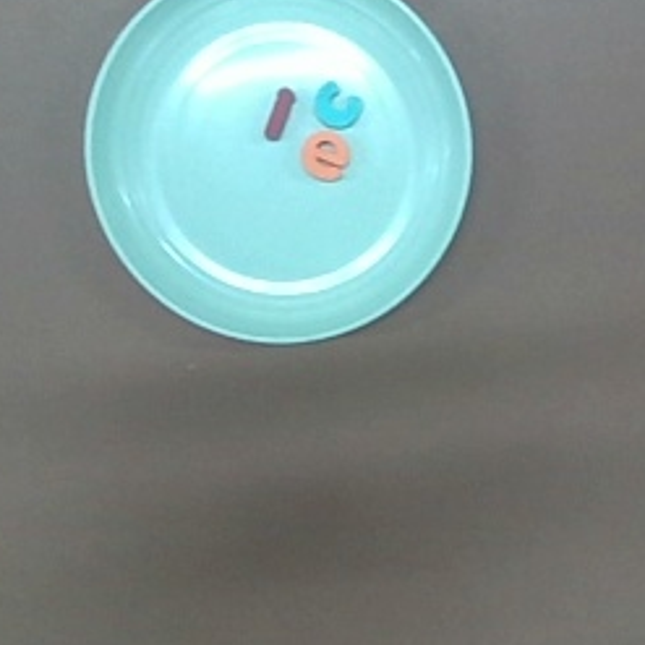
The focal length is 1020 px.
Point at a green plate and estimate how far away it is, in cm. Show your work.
Location: (283, 218)
Edge pixels: (87, 150), (471, 150)
Apparent size = 471 - 87 = 384 px
Physical size: about 19.6 cm
Depth = focal length * physical size / apparent size = 1020 * 19.6 / 384 = 52.1 cm
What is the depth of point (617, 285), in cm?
56.5
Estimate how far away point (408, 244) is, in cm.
53.9
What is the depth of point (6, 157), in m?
0.536
